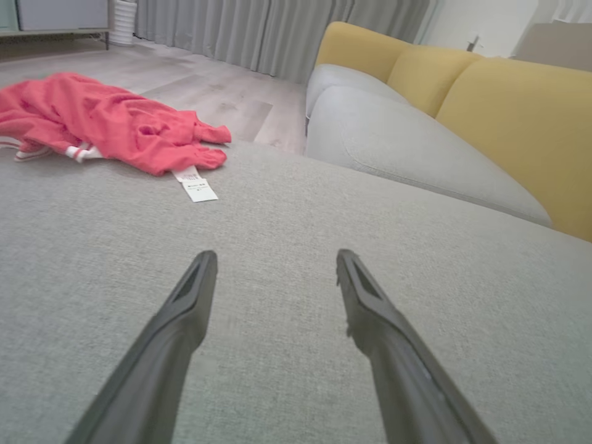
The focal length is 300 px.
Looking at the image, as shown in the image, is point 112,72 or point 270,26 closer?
point 112,72

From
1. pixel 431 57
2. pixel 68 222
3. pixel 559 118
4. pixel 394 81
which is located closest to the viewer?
pixel 68 222

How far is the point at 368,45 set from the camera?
2.591 metres

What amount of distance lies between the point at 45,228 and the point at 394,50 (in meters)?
2.948

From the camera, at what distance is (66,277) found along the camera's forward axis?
182 millimetres

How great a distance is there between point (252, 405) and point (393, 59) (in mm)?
2978

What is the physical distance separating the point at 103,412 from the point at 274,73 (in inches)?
154.91

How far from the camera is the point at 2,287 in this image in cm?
16.5

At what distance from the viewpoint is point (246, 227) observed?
26.7 centimetres

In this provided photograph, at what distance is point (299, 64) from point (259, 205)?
12.045 ft

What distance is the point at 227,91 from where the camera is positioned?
91.17 inches

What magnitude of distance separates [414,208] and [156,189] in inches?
12.21

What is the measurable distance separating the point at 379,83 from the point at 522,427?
2.235 m

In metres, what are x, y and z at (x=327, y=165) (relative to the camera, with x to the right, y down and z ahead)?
(0.047, -0.086, 0.470)

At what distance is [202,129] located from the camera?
40.8cm

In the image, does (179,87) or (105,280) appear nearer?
(105,280)

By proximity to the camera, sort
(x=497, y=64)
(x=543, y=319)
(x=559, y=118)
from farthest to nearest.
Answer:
(x=497, y=64) → (x=559, y=118) → (x=543, y=319)

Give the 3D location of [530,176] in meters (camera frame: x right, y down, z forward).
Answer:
(0.680, -0.134, 0.910)

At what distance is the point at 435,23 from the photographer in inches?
113.14

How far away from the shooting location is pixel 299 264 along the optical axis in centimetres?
24.7

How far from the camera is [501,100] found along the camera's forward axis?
115.1 cm

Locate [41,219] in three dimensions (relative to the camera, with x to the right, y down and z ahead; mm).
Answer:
(-195, -3, 214)
